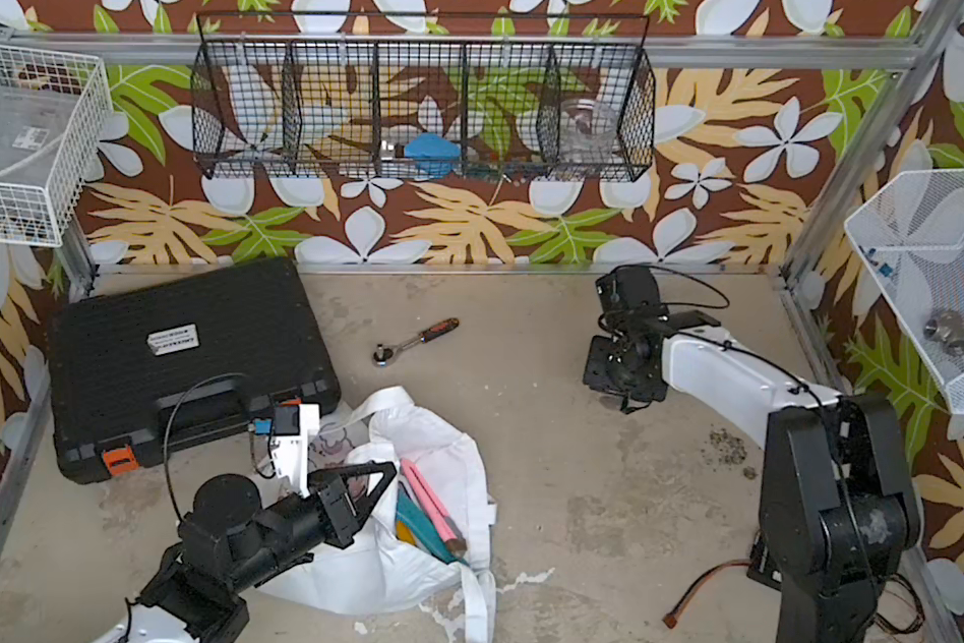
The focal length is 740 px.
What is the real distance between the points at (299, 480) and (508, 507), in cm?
35.7
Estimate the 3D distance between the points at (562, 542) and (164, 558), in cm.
50.0
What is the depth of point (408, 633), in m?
0.865
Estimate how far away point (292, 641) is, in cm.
86.3
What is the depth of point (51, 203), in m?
0.783
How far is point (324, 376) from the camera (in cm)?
100.6
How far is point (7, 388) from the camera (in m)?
1.046
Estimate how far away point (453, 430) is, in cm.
93.2
